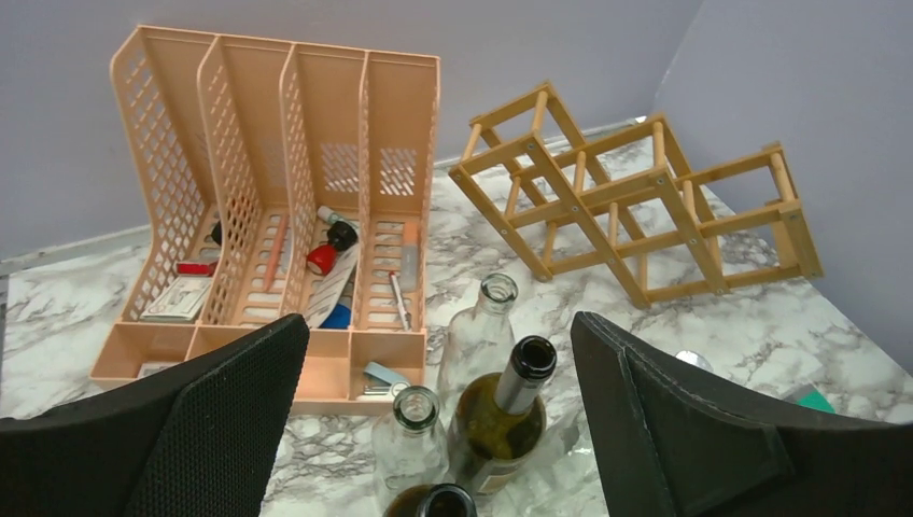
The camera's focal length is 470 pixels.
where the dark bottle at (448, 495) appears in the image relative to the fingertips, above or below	below
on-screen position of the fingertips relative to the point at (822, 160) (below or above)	below
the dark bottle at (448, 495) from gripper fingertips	5.2 inches
